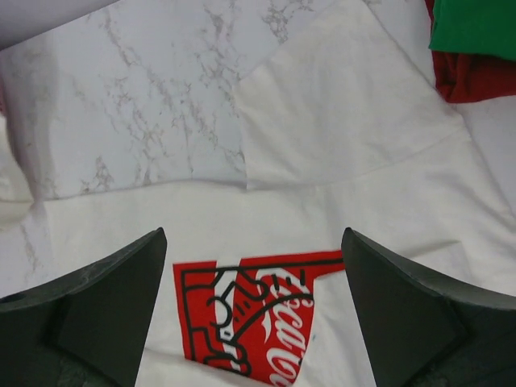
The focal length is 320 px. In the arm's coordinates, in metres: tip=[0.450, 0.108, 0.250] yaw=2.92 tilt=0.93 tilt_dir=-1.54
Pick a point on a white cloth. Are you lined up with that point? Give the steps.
White cloth: at (357, 126)
Going straight down, the gripper lands at: (315, 215)
Offset right in the image ≈ 0.049 m
Offset up in the image ≈ 0.102 m
Image right, in the arm's axes = (cos(yaw), sin(yaw)) = (cos(2.92), sin(2.92)) = (-0.976, 0.220)
Image up, in the arm's axes = (-sin(yaw), cos(yaw)) = (-0.220, -0.976)
Move = offset right * image right + offset up * image up = 0.049 * (-0.976, 0.220) + 0.102 * (-0.220, -0.976) = (-0.070, -0.089) m
New position = tip + move = (0.450, 0.108) + (-0.070, -0.089) = (0.380, 0.019) m
Length of the move = sqrt((-0.070)^2 + (-0.089)^2) = 0.113 m
Lined up (within 0.02 m)? 0.113 >= 0.02, so no
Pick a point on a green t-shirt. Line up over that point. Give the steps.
Green t-shirt: at (468, 26)
Going straight down, the gripper lands at: (315, 215)
Offset right in the image ≈ 0.140 m
Offset up in the image ≈ 0.166 m
Image right, in the arm's axes = (cos(yaw), sin(yaw)) = (cos(2.92), sin(2.92)) = (-0.976, 0.220)
Image up, in the arm's axes = (-sin(yaw), cos(yaw)) = (-0.220, -0.976)
Move = offset right * image right + offset up * image up = 0.140 * (-0.976, 0.220) + 0.166 * (-0.220, -0.976) = (-0.173, -0.131) m
New position = tip + move = (0.450, 0.108) + (-0.173, -0.131) = (0.277, -0.023) m
Length of the move = sqrt((-0.173)^2 + (-0.131)^2) = 0.217 m
Lined up to begin with (within 0.02 m)? 0.217 >= 0.02, so no
